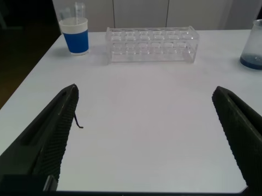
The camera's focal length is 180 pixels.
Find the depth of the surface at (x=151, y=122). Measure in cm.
I'd say 32.5 centimeters.
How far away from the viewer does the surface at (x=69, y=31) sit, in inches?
About 18.7 inches from the camera.
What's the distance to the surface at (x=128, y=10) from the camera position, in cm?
The camera is 127.6 centimeters from the surface at (x=128, y=10).
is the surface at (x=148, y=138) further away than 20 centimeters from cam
Yes
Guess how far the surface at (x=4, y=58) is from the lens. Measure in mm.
Its depth is about 2078 millimeters.
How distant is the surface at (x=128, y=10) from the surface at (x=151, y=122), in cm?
It's about 117.1 centimeters.
